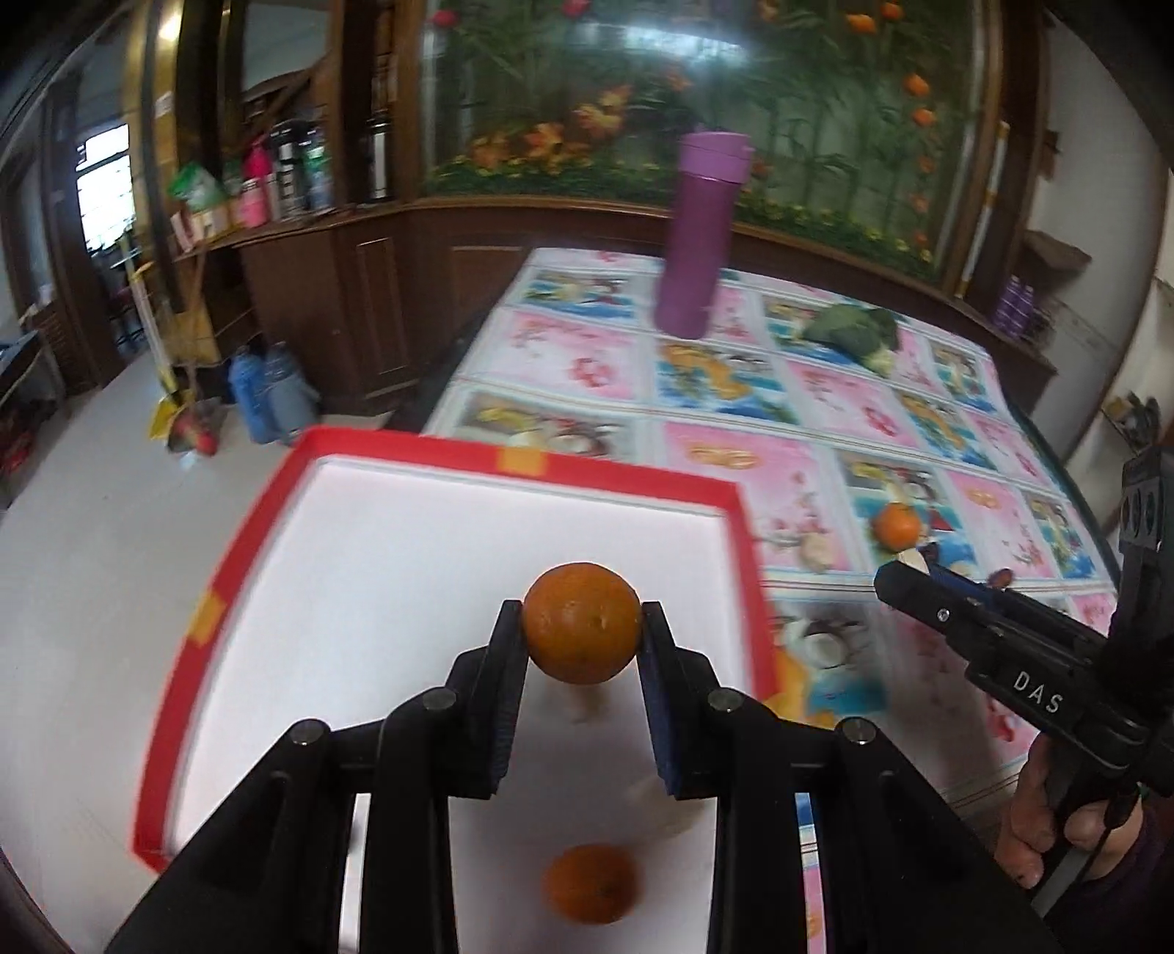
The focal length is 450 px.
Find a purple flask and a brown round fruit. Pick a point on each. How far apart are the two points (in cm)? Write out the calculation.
Purple flask: at (715, 160), depth ≈ 30.9 cm
Brown round fruit: at (580, 614), depth ≈ 11.6 cm
Gap across the image ≈ 35.2 cm
Depth gap = 30.9 − 11.6 = 19.3 cm
Total distance = √(gap across the image² + depth gap²) = √(35.2² + 19.3²) = 40.1 cm
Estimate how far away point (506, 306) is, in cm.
44.3
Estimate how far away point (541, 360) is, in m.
0.383
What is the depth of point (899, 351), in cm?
50.8
